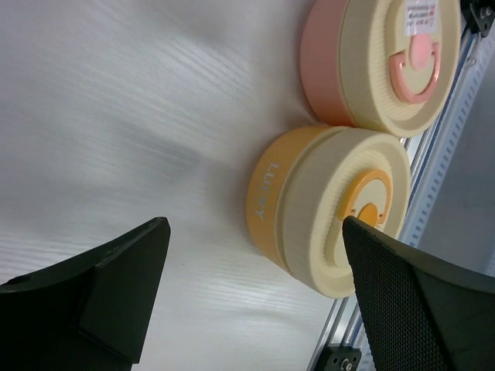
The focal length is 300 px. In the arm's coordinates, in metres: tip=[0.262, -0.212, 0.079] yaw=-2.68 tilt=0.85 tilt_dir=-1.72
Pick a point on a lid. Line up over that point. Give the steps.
Lid: at (356, 175)
Where the gripper would land: (202, 198)
Offset right in the picture ~ 0.079 m
Offset up in the picture ~ 0.017 m
Picture right, in the arm's axes = (cos(yaw), sin(yaw)) = (cos(-2.68), sin(-2.68)) = (-0.895, -0.445)
Picture up, in the arm's axes = (-sin(yaw), cos(yaw)) = (0.445, -0.895)
Move = offset right * picture right + offset up * picture up = 0.079 * (-0.895, -0.445) + 0.017 * (0.445, -0.895) = (-0.063, -0.050) m
Goal = tip + move = (0.262, -0.212) + (-0.063, -0.050) = (0.199, -0.262) m
Length of the move = sqrt((-0.063)**2 + (-0.050)**2) = 0.080 m
Lined up before the move (within 0.02 m)? 0.080 >= 0.02, so no
